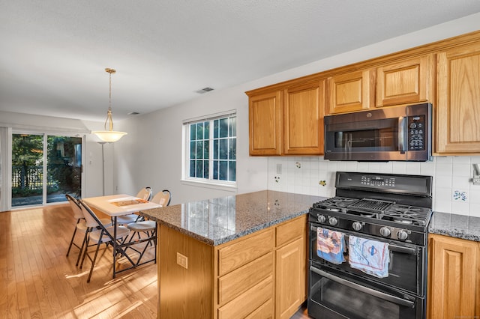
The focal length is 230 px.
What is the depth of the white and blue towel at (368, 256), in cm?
163.7
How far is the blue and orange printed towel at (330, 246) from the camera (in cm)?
182.3
